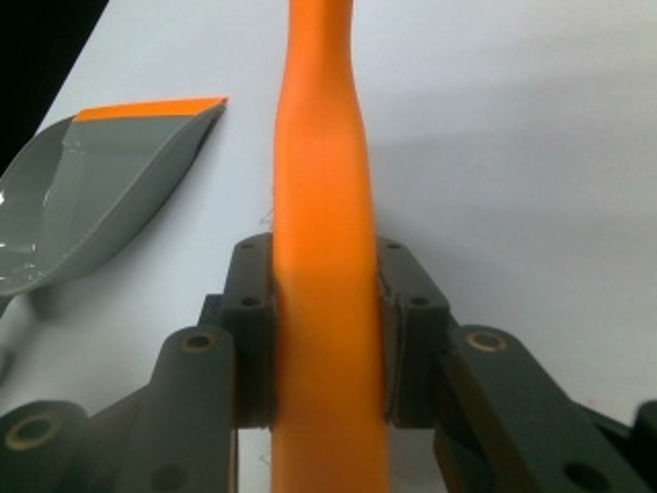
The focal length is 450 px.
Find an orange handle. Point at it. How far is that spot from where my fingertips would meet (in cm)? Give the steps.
Where the fingertips would meet: at (313, 279), depth: about 11.2 cm
Orange handle: at (329, 454), depth: about 7.4 cm
Ahead = object depth - fingertip depth = 7.4 - 11.2 = -3.8 cm
Right of the fingertips: about 0.0 cm
Down from the fingertips: about 2.6 cm
Total distance = sqrt(ahead^2 + right^2 + down^2) = sqrt((-3.8)^2 + 0.0^2 + 2.6^2) = 4.6 cm
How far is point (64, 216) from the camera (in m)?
0.308
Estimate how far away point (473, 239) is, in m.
0.137
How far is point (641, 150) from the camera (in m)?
0.120
